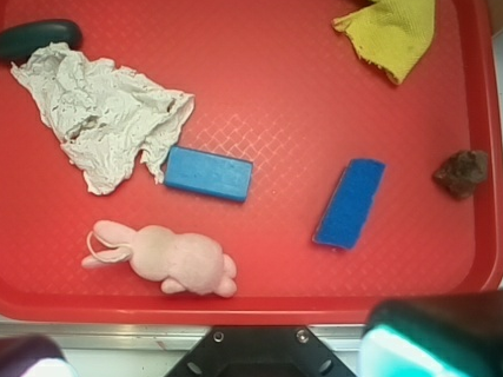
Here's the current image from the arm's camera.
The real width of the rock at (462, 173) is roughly 4 cm.
